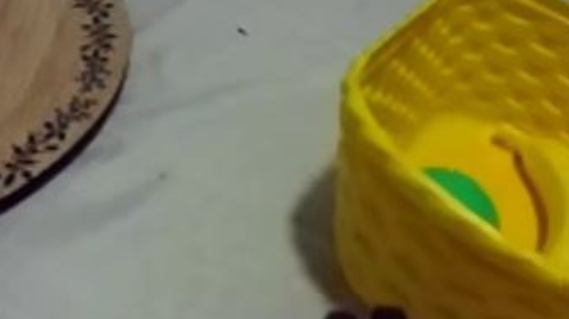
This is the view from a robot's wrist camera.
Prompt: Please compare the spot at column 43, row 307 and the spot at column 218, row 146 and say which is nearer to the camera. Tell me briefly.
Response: The spot at column 43, row 307 is the nearer one.

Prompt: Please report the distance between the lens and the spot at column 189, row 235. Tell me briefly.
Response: Maybe 32.5 cm.

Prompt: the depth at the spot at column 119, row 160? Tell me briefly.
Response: Looks like 34.9 cm.

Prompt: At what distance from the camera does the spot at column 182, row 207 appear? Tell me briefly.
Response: Depth: 33.6 cm.

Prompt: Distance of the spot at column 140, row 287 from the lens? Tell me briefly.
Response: About 29.9 cm.

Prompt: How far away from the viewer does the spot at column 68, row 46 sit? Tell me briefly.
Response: It's 39.3 cm away.

